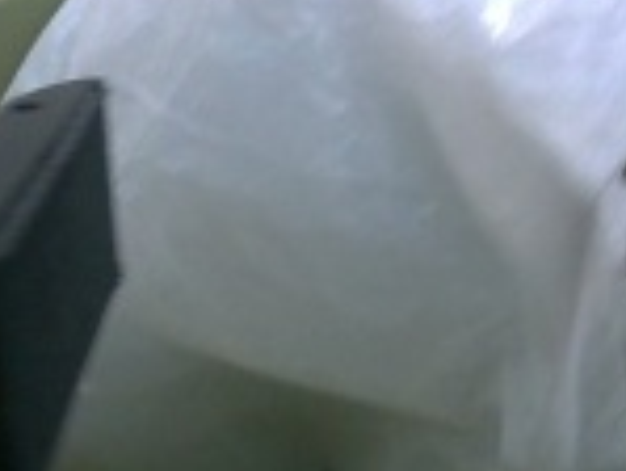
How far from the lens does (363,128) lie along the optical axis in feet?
0.515

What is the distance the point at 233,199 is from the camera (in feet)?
0.545

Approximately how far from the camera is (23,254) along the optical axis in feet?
0.277

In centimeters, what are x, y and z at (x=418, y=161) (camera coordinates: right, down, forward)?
(1.8, -1.3, 15.4)

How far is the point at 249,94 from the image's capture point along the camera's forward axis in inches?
6.55

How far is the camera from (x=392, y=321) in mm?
163

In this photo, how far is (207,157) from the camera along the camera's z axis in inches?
6.58

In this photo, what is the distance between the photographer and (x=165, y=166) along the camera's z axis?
17.1 cm

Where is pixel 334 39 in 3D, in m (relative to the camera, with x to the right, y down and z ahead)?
(0.004, -0.035, 0.161)

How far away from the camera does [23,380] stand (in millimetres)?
86

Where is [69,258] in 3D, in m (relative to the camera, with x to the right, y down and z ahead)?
(-0.026, 0.002, 0.098)

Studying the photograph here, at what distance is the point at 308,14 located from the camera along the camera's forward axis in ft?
0.536
